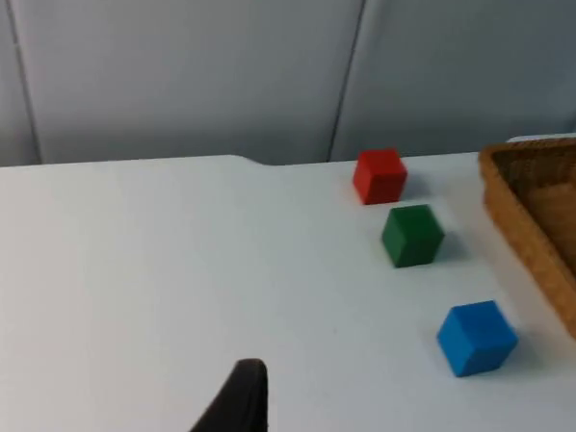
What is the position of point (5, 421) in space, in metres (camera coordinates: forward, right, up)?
(0.507, -0.241, -0.176)

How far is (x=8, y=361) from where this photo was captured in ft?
1.80

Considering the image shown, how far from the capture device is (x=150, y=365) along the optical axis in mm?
560

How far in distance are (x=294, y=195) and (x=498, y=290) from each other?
0.890 ft

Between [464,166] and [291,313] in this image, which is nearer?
[291,313]

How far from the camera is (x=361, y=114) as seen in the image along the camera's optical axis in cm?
85.7

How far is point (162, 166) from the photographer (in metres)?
0.77

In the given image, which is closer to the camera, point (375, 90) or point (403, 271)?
point (403, 271)

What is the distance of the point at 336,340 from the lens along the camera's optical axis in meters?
0.60

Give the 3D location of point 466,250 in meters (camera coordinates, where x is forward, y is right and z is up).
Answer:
(0.718, 0.218, -0.042)

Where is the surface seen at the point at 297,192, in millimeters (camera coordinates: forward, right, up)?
(763, 12, 30)

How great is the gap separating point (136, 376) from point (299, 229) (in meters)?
0.26

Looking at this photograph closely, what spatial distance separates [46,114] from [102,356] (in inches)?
14.16

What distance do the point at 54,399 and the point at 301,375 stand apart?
0.731 feet

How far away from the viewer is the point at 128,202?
2.360 ft

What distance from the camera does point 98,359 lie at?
55.9cm

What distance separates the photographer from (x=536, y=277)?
2.225ft

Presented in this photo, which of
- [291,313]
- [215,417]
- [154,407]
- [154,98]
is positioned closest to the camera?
[215,417]

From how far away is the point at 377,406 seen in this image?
553 mm

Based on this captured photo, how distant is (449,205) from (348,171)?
0.14 m

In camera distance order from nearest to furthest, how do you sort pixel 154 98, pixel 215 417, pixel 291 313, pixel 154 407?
pixel 215 417 → pixel 154 407 → pixel 291 313 → pixel 154 98

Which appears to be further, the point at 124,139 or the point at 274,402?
the point at 124,139

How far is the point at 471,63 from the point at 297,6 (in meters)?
0.27
